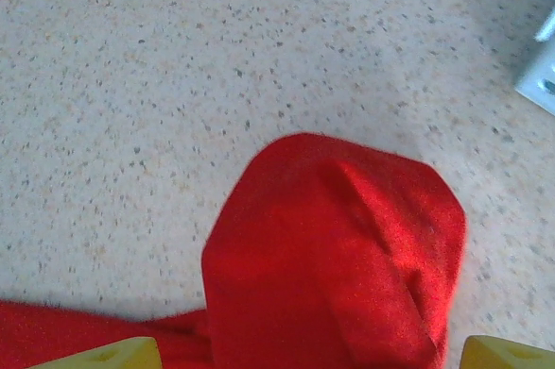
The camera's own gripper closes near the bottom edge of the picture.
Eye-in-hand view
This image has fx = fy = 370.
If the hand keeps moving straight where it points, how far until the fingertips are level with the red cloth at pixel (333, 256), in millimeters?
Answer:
47 mm
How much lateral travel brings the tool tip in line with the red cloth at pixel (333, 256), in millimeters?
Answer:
9 mm right
